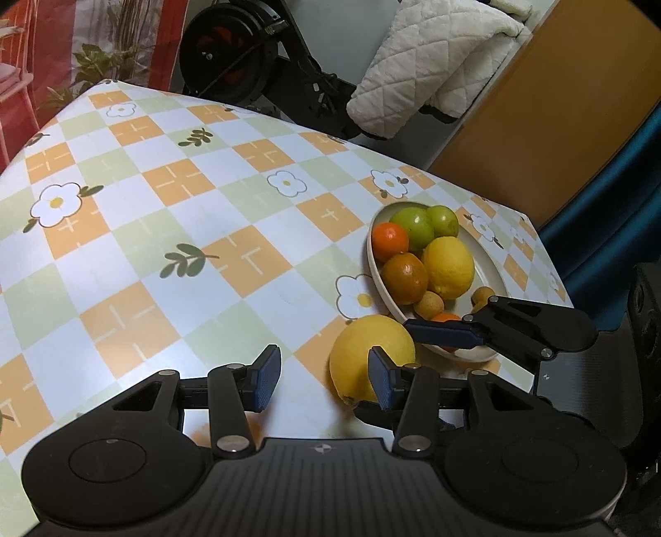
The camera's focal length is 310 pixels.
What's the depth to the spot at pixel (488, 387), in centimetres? The depth is 8.6cm.
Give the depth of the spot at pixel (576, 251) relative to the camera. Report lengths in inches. Roughly 21.8in from the viewpoint.
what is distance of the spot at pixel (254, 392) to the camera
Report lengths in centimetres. Depth: 10.4cm.
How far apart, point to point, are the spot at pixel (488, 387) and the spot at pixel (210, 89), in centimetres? About 133.4cm.
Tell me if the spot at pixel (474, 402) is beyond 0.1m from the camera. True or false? false
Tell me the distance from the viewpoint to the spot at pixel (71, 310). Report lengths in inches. About 6.4in.
